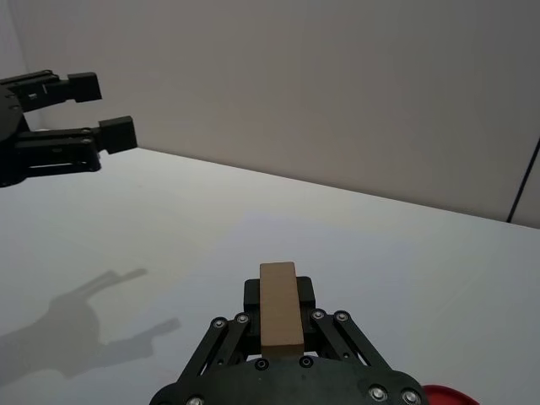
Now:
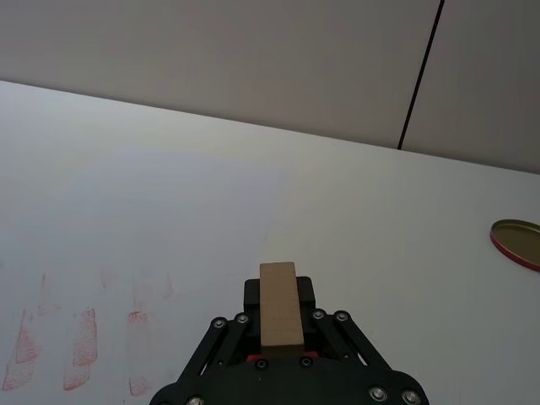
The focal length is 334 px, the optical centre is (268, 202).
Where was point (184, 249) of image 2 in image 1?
hidden
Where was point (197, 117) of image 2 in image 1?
[303, 184]
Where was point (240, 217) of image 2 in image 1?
[370, 289]
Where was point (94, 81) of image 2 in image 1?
[210, 149]
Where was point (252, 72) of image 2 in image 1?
[360, 147]
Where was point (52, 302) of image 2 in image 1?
hidden
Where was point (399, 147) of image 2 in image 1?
[508, 220]
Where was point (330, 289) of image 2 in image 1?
[479, 374]
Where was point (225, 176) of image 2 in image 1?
[345, 246]
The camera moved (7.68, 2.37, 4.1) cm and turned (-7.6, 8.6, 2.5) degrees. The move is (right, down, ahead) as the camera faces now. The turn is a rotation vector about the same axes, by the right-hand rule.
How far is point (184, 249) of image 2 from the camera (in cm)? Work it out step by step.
Same point in image 1: hidden, so can't triangulate
Depth ≈ 26.1 cm
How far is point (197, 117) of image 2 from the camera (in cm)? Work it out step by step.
Same point in image 1: (303, 184)
Lens distortion: small
Corrected for the turn = (303, 184) rotated by (7.6, -8.6, -2.5) degrees = (251, 139)
Shift in x = 251 - 197 = 54 px
Pixels from centre = 251 - 268 = -17 px
Depth = (focal length * move right - pixels from centre * move ahead) / shift = (334 * 7.68 - (-17) * 4.1) / 54 = (2565.12 - (-69.7)) / 54 = 2634.82 / 54 = 48.8 cm
